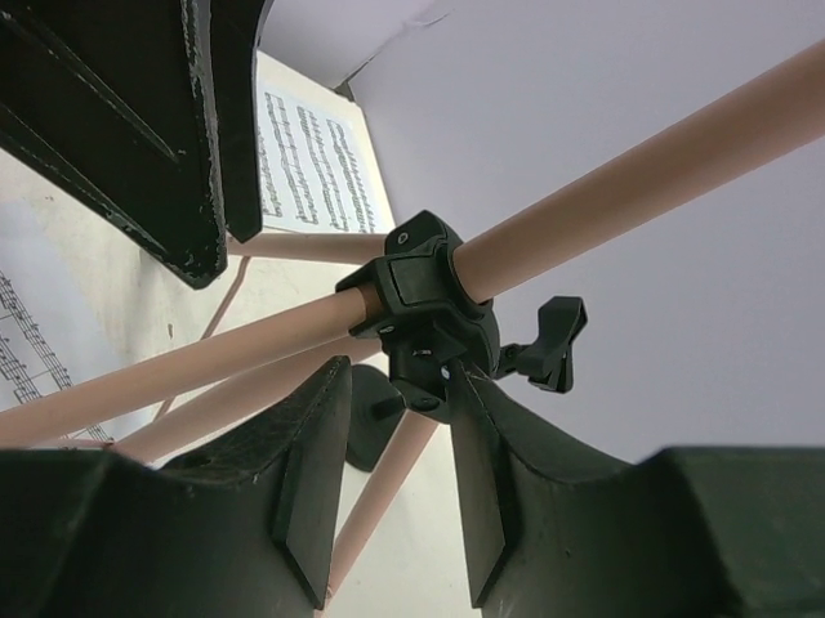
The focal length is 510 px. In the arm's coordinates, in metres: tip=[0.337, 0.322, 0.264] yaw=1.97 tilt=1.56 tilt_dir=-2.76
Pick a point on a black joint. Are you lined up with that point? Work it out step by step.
Black joint: at (419, 303)
Going straight down, the gripper lands at: (399, 371)
Offset right in the image ≈ -0.011 m (measured parallel to the ground, though from here the point appears right of the landing spot)
Offset up in the image ≈ 0.010 m
Image right, in the arm's axes = (cos(yaw), sin(yaw)) = (cos(1.97), sin(1.97)) = (-0.389, 0.921)
Image up, in the arm's axes = (-sin(yaw), cos(yaw)) = (-0.921, -0.389)
Move = offset right × image right + offset up × image up = -0.011 × (-0.389, 0.921) + 0.010 × (-0.921, -0.389) = (-0.005, -0.014) m
Target = tip + move = (0.337, 0.322) + (-0.005, -0.014) = (0.332, 0.308) m
Distance to move = √((-0.005)² + (-0.014)²) = 0.015 m
Lined up (within 0.02 m)? 0.015 < 0.02, so yes
